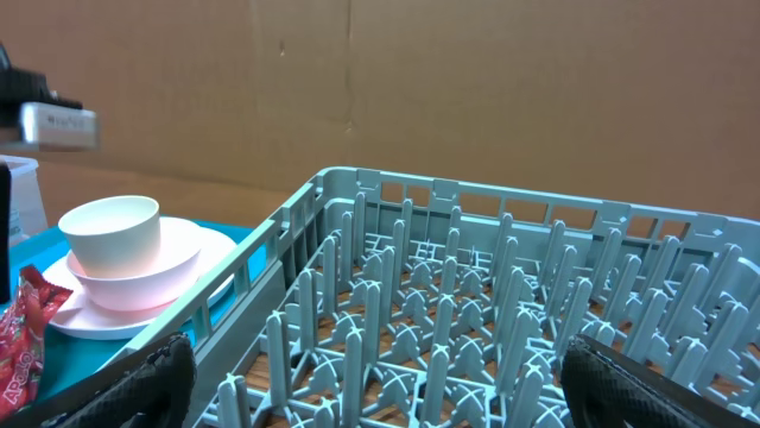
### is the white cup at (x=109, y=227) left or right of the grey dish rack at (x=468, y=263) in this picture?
Left

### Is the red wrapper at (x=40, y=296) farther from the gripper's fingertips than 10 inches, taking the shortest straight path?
Yes

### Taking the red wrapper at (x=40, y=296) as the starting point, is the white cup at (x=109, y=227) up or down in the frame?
Up

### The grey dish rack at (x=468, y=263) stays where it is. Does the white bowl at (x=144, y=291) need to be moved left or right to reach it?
Right

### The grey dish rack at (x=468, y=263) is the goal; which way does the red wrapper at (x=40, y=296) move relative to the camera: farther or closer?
Farther

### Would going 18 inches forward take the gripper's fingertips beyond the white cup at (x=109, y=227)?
Yes

